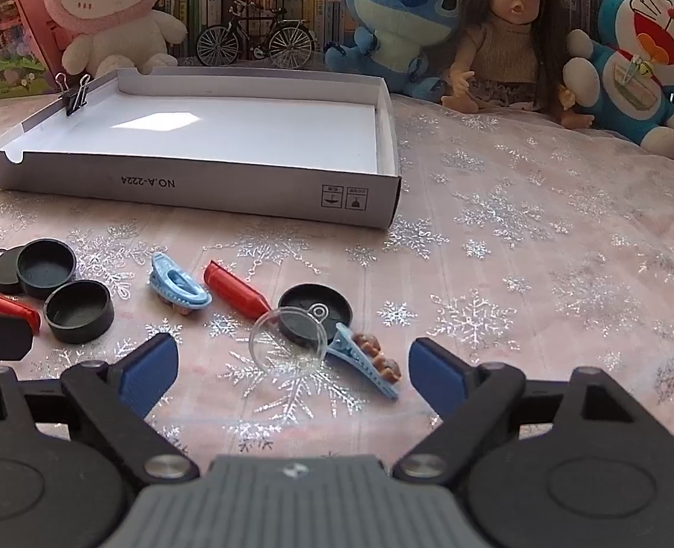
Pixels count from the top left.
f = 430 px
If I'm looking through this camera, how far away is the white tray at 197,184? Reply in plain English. The white tray at 197,184 has a depth from the camera of 24.7 centimeters.
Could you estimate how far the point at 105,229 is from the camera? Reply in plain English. In camera coordinates, the point at 105,229 has a depth of 23.5 centimeters.
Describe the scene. A gripper reaches over a pale pink cloth decorated with silvery snowflakes. Small items such as black round caps, blue clips, red objects and a clear round piece lie in front of a shallow white box. Plush toys, a doll and a model bicycle are lined up at the back.
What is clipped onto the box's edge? Black binder clips are attached to the left edge of the box.
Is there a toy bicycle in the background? Yes, a black one.
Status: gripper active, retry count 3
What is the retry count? 3 retries
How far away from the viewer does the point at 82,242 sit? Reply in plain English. The distance between the lens and the point at 82,242 is 22.4 centimeters.
